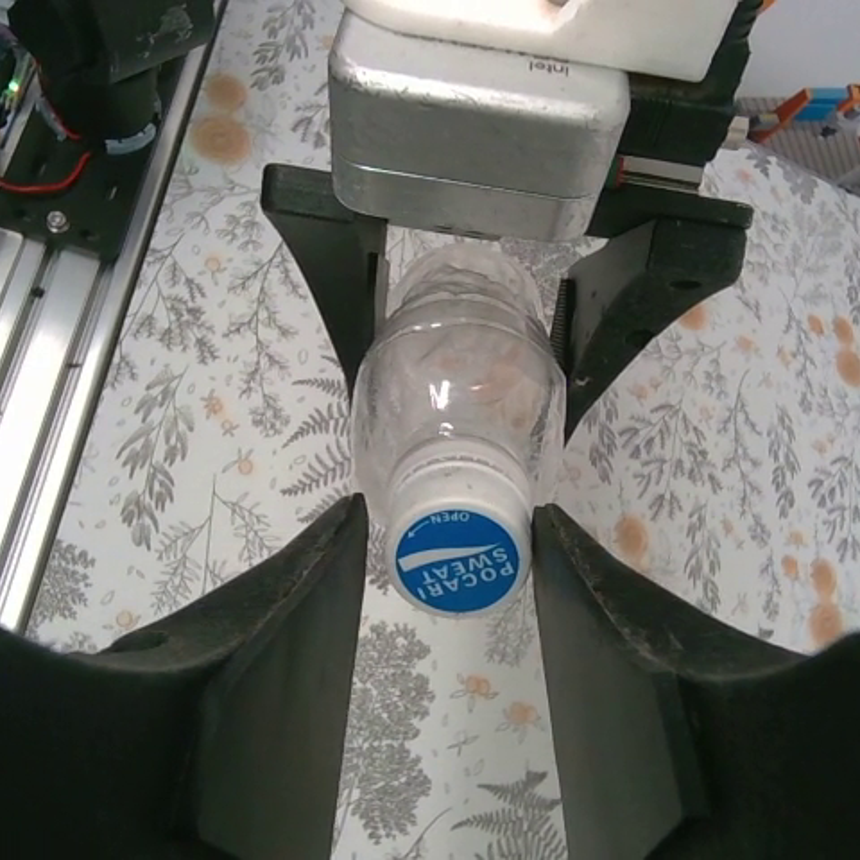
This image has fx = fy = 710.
> How far is the cap @ (457, 550) from the end of the gripper fingers?
Roughly 0.5 inches.
> How far from the tips of my gripper is the bottle?
Roughly 1.1 inches.
